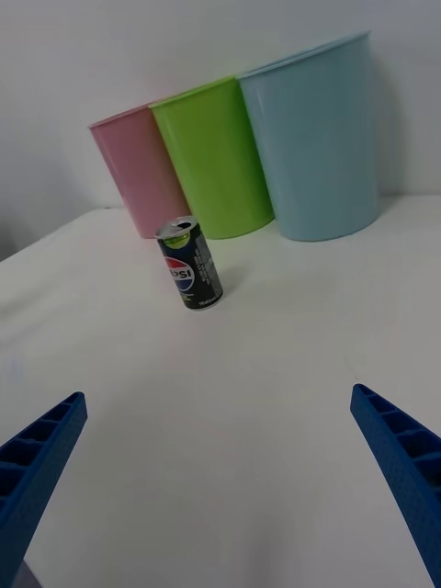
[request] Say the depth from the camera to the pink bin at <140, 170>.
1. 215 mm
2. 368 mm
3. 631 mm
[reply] 3. 631 mm
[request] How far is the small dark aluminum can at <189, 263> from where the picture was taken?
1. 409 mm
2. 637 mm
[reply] 1. 409 mm
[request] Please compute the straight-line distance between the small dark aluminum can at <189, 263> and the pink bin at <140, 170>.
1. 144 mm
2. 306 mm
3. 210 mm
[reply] 2. 306 mm
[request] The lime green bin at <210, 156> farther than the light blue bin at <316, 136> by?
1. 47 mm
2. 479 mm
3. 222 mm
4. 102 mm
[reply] 4. 102 mm
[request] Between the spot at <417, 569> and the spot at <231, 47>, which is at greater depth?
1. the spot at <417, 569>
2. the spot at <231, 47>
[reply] 2. the spot at <231, 47>
